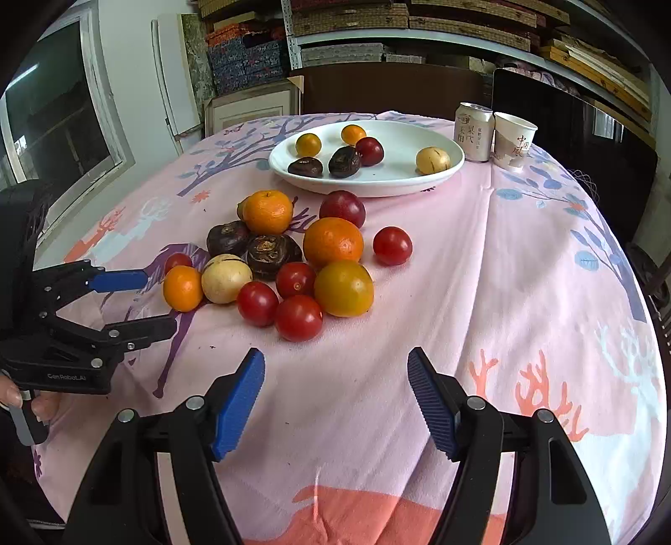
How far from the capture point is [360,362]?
0.149 meters

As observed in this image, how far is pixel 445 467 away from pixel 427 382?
0.062 metres

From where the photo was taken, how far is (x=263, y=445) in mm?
118

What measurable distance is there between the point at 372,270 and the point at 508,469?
6.72 inches

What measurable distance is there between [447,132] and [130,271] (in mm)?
558

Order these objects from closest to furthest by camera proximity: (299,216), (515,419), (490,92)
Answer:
1. (515,419)
2. (299,216)
3. (490,92)

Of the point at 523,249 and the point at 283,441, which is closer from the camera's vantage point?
the point at 283,441

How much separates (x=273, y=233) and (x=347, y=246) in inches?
3.15

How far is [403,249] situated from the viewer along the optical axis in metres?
0.184

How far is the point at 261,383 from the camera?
110 mm

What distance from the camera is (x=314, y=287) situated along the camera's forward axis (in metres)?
0.164

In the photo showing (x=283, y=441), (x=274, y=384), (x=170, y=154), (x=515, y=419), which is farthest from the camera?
(x=170, y=154)

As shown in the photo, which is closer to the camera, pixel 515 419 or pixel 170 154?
pixel 515 419

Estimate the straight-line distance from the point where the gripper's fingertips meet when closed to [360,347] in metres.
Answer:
0.030

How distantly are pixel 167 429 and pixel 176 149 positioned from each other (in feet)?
5.283

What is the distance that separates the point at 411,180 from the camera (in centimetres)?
21.8

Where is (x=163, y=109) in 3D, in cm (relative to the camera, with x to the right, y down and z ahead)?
(-95.4, -97.0, 92.3)

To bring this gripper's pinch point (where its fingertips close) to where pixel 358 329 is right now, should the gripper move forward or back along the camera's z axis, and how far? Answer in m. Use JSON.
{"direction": "forward", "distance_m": 0.036}

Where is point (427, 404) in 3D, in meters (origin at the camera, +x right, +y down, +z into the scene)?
(0.035, 0.046, 0.088)

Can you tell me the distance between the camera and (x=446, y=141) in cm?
30.7

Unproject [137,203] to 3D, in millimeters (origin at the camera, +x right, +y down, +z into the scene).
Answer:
(-363, -149, 348)

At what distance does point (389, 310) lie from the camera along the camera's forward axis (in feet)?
0.565

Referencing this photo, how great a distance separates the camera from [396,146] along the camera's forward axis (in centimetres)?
35.0

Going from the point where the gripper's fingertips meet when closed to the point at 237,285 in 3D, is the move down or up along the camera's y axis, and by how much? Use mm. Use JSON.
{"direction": "up", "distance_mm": 37}

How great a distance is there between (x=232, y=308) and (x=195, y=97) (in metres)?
1.630

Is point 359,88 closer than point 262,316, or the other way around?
point 262,316

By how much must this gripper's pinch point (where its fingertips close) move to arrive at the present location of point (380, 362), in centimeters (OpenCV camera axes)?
(2.4, 0.9, 1.9)
